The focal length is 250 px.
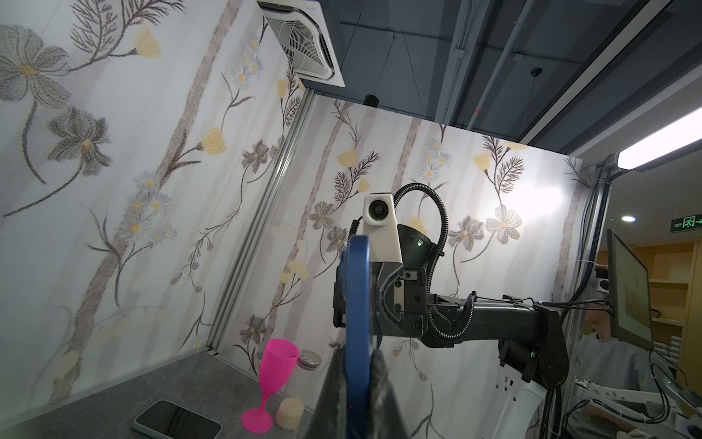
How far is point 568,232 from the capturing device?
0.750 metres

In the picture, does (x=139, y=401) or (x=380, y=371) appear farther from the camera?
(x=139, y=401)

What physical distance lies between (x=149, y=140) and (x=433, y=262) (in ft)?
2.016

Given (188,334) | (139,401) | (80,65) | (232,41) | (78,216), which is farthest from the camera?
(188,334)

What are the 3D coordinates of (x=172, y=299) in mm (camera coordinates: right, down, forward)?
(-519, 214, 680)

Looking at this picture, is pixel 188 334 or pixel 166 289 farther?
pixel 188 334

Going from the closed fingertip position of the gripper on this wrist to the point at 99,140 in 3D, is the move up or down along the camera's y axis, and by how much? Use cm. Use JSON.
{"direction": "up", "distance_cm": 18.0}

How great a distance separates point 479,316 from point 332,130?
2.590 feet

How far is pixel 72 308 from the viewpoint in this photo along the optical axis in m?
0.472

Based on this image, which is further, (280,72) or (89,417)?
(280,72)

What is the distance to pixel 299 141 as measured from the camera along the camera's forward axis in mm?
966

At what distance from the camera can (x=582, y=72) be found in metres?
1.702

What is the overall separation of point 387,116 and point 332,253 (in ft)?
1.692

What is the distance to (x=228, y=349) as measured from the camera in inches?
33.56

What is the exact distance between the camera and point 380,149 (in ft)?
2.951

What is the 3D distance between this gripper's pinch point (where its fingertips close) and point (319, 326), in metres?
0.788

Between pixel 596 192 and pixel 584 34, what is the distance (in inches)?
100.35

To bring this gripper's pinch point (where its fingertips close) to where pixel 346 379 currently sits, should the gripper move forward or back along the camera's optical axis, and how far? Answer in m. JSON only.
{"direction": "back", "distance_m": 0.019}

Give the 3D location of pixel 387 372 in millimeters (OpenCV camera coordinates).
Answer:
(9, 47, 78)

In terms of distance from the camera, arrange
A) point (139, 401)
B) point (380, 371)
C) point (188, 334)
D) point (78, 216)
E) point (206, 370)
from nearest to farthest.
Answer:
1. point (380, 371)
2. point (78, 216)
3. point (139, 401)
4. point (206, 370)
5. point (188, 334)

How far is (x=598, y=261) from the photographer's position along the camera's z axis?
0.708 meters

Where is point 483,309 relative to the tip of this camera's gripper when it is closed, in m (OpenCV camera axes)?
(0.192, 0.083, 0.285)

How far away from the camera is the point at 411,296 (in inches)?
10.37

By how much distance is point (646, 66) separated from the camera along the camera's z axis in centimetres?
205.2

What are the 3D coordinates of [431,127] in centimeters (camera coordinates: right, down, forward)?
(26.0, -29.8, 88.3)

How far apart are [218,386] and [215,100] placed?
0.700 metres

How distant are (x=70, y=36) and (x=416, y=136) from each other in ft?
2.712
